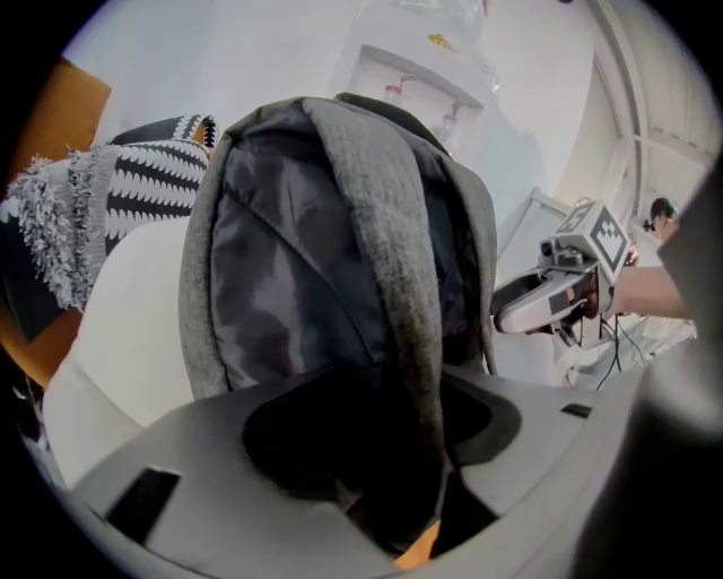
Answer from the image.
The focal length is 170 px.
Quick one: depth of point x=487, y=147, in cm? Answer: around 48.8 cm
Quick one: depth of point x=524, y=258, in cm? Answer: around 74.0 cm
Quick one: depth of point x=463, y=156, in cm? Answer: around 51.1 cm
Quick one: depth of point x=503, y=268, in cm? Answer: around 86.7 cm
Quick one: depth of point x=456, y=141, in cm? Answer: around 47.2 cm
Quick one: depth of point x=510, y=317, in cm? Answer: around 13.2 cm
